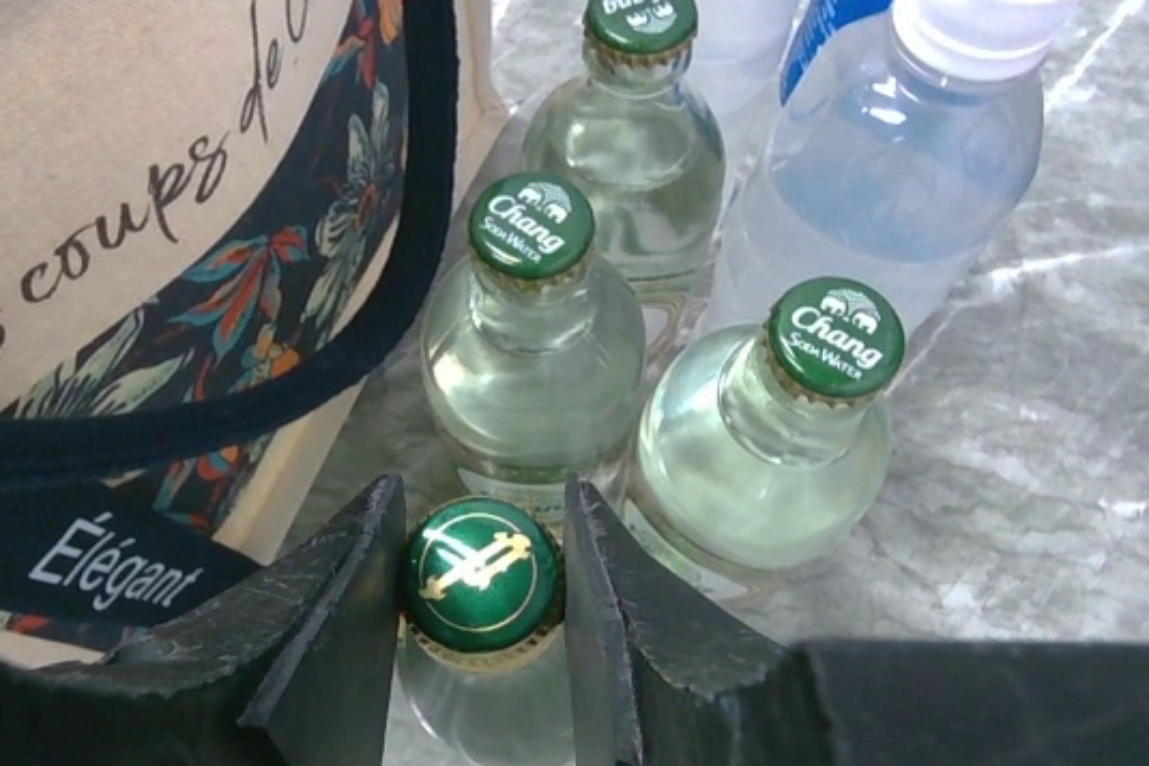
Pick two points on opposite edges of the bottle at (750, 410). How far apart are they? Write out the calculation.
Real size ≈ 6.1 cm
Opposite edges: (685, 350), (861, 513)
Size in the image = √((861 − 685)² + (513 − 350)²) = 240 px
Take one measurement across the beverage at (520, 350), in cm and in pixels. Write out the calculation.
Real size ≈ 6.0 cm
Opposite edges: (422, 350), (643, 350)
Size in the image = 643 − 422 = 221 px
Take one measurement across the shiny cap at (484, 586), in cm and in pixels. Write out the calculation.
Real size ≈ 2.4 cm
Opposite edges: (484, 498), (484, 651)
Size in the image = 651 − 498 = 153 px
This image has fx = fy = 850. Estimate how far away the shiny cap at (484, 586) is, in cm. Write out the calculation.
Depth = focal length × real size ÷ size in the image = 850 × 2.4 ÷ 153 = 13.3 cm
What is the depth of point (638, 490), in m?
0.238
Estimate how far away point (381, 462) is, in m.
0.336
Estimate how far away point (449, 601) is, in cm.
13.1
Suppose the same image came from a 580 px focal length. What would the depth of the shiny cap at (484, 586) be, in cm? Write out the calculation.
Depth = focal length × real size ÷ size in the image = 580 × 2.4 ÷ 153 = 9.1 cm
